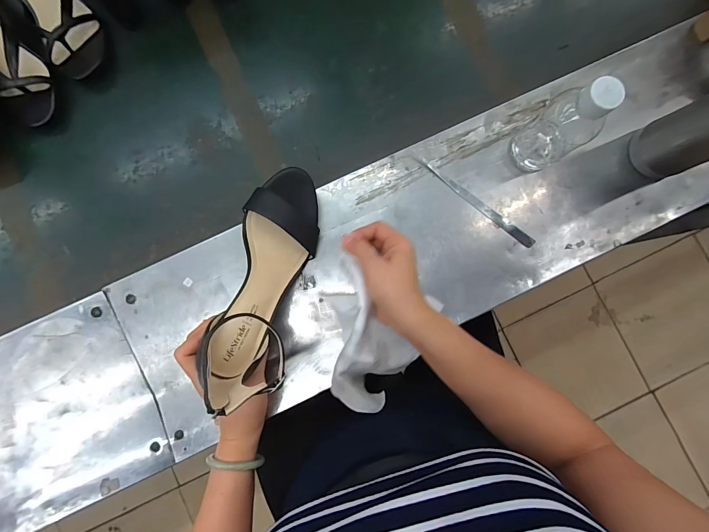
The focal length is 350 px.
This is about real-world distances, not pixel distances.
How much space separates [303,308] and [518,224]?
29.2 cm

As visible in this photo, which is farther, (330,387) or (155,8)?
(155,8)

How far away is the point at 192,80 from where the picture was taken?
0.486 metres

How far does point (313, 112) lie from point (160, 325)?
345 millimetres

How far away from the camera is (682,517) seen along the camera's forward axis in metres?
0.236

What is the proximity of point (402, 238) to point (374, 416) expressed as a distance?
20.7 cm

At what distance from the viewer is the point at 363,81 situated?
0.484 m

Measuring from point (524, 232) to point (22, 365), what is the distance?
634 millimetres

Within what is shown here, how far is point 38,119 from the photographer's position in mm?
464

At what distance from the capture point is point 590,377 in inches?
48.44

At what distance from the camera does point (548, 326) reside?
1.188m

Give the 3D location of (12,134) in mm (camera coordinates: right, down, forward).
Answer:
(-454, -175, 460)

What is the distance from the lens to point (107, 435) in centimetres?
42.0

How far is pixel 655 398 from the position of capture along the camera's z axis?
1.143 metres

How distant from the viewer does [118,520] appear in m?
1.110

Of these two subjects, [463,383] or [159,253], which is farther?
[159,253]

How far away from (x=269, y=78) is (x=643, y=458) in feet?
5.309

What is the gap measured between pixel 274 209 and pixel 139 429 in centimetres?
31.4

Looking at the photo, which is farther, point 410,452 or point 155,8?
point 155,8

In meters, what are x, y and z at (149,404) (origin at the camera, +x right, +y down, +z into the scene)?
(-0.251, 0.170, 0.422)

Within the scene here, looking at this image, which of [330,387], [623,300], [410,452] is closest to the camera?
[410,452]

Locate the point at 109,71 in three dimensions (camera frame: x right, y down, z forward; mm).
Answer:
(-341, -271, 481)

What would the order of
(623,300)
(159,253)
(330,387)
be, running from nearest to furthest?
(330,387) → (159,253) → (623,300)
